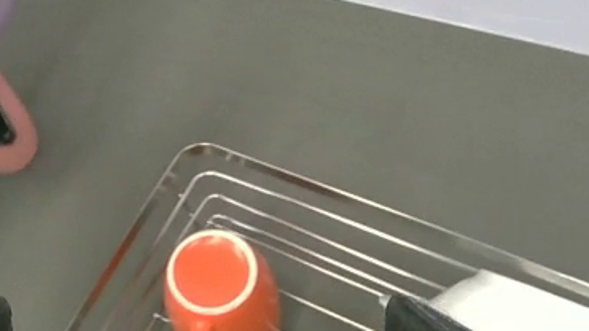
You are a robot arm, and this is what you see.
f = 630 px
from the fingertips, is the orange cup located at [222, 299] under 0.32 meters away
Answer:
Yes
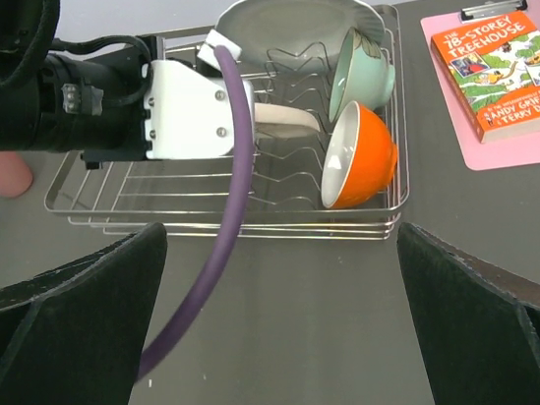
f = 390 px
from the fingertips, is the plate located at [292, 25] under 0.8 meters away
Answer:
Yes
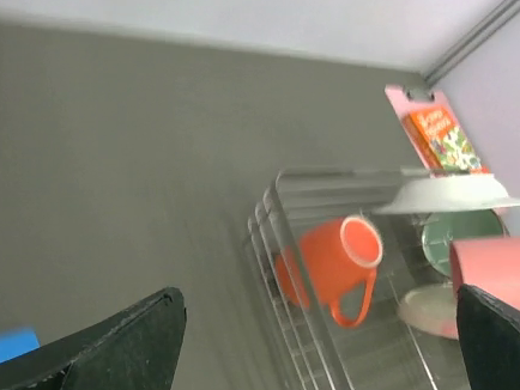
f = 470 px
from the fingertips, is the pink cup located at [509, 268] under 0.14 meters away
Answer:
No
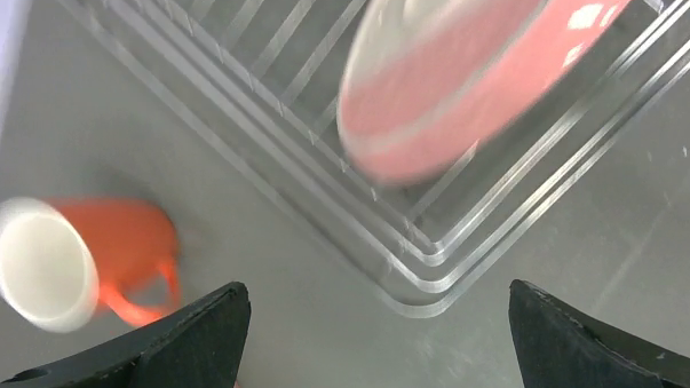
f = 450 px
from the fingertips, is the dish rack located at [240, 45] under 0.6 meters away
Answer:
Yes
